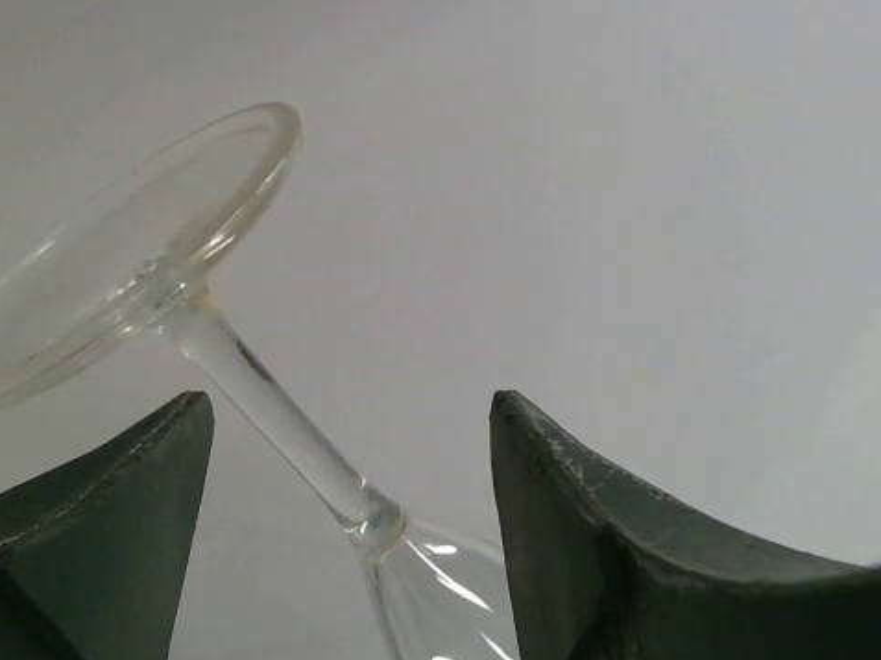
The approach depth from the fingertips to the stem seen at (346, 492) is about 16.5 centimetres.
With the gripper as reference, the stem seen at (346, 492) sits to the left.
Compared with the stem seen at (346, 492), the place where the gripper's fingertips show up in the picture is higher.
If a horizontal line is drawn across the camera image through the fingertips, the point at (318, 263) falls above it.
